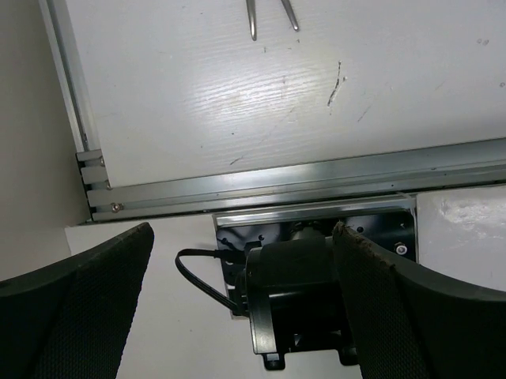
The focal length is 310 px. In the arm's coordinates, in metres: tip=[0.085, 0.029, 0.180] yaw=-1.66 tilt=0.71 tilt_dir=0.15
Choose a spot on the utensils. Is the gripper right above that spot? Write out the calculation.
Utensils: at (252, 20)
Going straight down, the gripper lands at: (281, 175)
Gap right in the image: about -0.030 m
Gap up in the image: about 0.148 m
Image right, in the arm's axes = (cos(yaw), sin(yaw)) = (cos(-1.66), sin(-1.66)) = (-0.089, -0.996)
Image up, in the arm's axes = (-sin(yaw), cos(yaw)) = (0.996, -0.089)
Move = gap right * image right + gap up * image up = -0.030 * (-0.089, -0.996) + 0.148 * (0.996, -0.089) = (0.150, 0.017) m
Goal = tip + move = (0.085, 0.029) + (0.150, 0.017) = (0.235, 0.046) m
Length of the move = sqrt(0.150^2 + 0.017^2) = 0.151 m
Lined up (within 0.02 m)? 0.151 >= 0.02, so no
